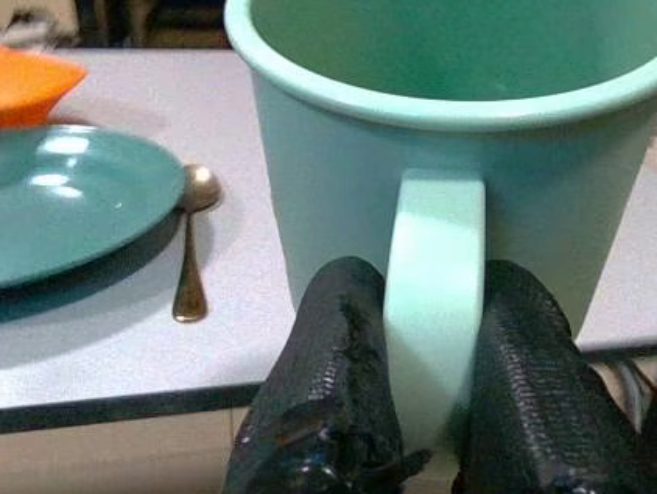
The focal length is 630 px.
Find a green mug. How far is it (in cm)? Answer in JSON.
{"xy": [461, 74], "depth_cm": 14.9}
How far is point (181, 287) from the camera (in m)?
0.371
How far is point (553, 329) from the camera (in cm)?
7.1
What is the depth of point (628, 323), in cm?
38.1
